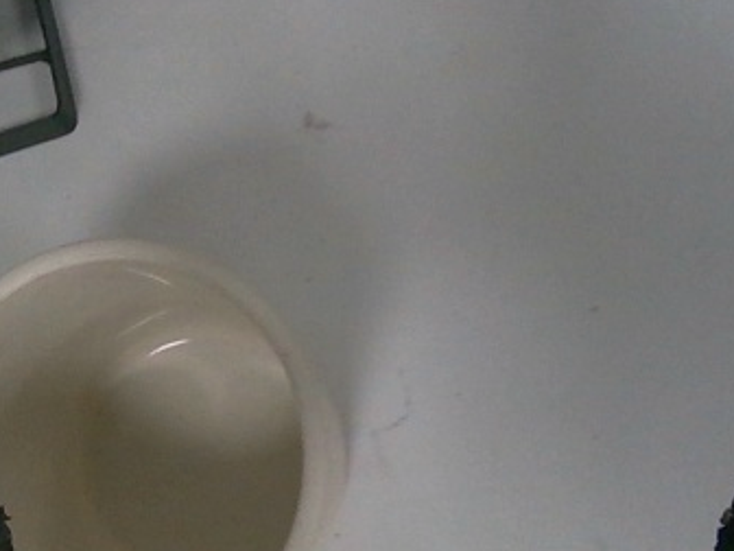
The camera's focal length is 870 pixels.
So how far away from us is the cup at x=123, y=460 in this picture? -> Approximately 10.1 inches.
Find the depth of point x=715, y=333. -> Approximately 10.1 inches.
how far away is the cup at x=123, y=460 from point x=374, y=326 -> Approximately 3.4 inches.
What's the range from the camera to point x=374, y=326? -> Approximately 10.3 inches.
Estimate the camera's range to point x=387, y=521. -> Approximately 9.8 inches.
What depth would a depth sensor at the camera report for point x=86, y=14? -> Approximately 11.3 inches.
